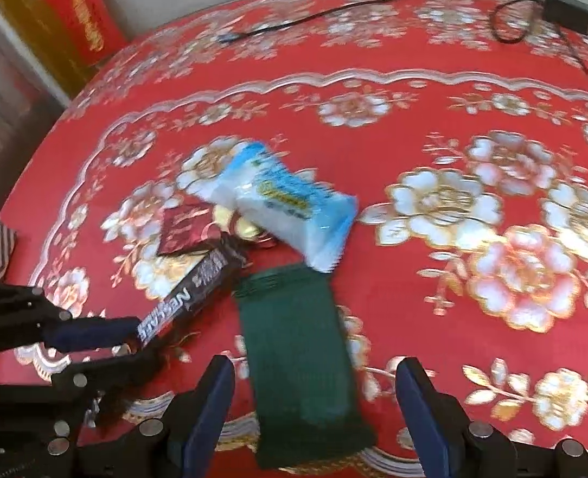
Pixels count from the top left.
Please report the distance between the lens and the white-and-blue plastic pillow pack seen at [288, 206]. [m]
0.158
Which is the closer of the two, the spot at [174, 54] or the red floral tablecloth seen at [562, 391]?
red floral tablecloth seen at [562, 391]
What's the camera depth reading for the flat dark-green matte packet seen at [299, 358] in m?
0.138
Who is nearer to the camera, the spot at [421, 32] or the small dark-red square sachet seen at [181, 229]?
small dark-red square sachet seen at [181, 229]
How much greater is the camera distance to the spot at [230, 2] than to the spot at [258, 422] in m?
0.331
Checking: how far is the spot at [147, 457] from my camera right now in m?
0.059
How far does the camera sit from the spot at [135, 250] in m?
0.212
